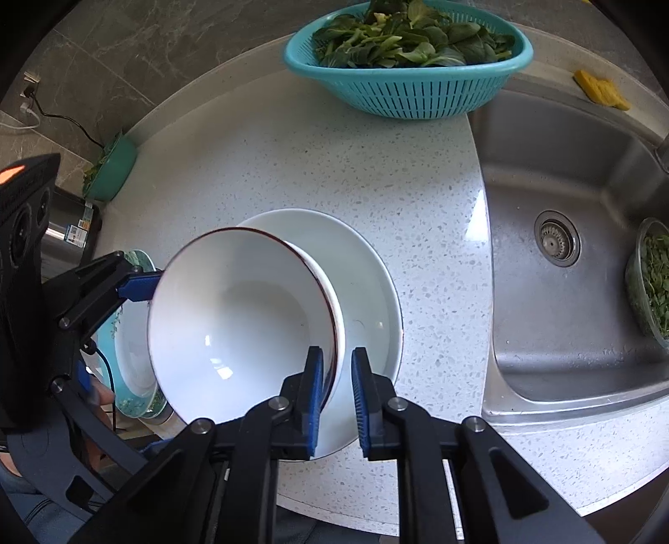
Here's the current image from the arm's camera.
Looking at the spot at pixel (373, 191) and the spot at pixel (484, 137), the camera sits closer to the spot at pixel (373, 191).
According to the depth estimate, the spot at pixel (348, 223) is 8 inches from the camera.
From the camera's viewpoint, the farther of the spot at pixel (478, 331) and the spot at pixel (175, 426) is the spot at pixel (175, 426).
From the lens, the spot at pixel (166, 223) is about 12 inches away.
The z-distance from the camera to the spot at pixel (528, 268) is 13 inches.
